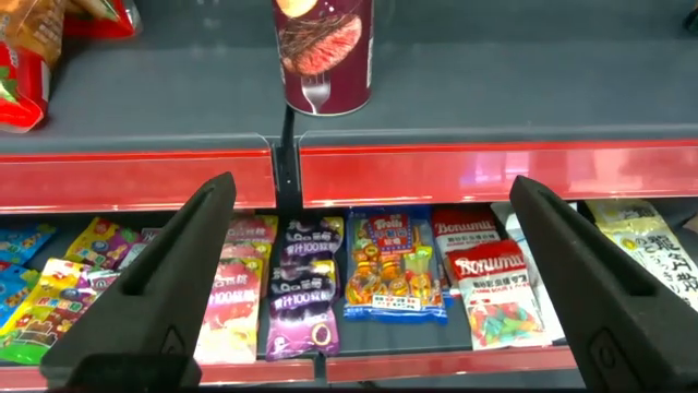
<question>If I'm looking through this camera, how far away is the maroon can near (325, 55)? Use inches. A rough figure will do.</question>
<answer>The camera is 8 inches from the maroon can near (325, 55).</answer>
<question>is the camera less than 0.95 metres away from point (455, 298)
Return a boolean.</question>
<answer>true</answer>
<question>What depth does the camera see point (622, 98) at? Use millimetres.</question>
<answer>That's 260 millimetres.</answer>
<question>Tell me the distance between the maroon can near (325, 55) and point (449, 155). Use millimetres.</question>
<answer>About 100 millimetres apart.</answer>
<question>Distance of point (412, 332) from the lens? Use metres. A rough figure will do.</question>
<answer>0.56 metres.</answer>
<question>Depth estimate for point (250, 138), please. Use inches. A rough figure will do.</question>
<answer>It's about 9 inches away.</answer>
